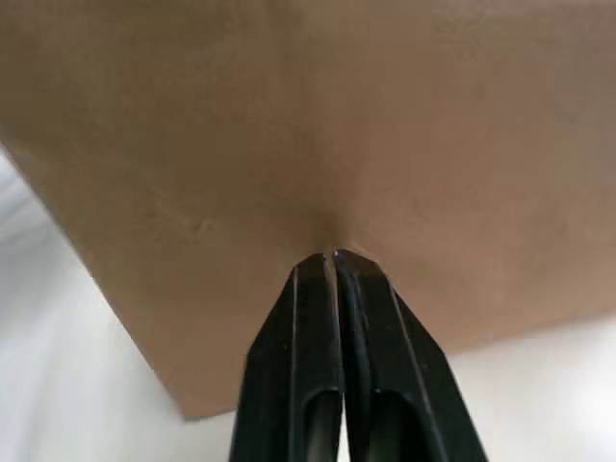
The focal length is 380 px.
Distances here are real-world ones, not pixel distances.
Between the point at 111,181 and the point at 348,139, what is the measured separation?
5.3cm

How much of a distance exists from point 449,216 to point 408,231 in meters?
0.011

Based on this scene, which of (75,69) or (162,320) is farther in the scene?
(162,320)

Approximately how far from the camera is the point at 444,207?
0.318ft

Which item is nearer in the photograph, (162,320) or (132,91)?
(132,91)

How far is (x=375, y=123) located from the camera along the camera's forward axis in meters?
0.082

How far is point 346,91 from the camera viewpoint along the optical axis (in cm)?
7.7

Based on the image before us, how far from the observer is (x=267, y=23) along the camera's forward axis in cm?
6.8

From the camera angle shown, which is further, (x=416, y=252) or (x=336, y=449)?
(x=416, y=252)

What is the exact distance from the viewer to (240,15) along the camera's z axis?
0.067m

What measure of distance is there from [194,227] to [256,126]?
0.098 feet

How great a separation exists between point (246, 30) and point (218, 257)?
0.054 metres

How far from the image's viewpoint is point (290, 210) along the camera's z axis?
9.3 centimetres

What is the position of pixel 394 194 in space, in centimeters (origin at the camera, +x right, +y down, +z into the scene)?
(2.2, -0.9, 9.3)

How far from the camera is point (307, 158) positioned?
0.280 feet

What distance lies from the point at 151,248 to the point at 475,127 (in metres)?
0.082

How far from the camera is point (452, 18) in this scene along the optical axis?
7.2 cm

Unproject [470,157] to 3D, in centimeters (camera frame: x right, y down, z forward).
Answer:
(4.0, -1.7, 9.0)

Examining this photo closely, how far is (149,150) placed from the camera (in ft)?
0.261

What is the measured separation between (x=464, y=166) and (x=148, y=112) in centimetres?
7.2

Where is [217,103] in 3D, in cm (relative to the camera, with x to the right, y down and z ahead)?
(-1.7, -2.5, 7.5)
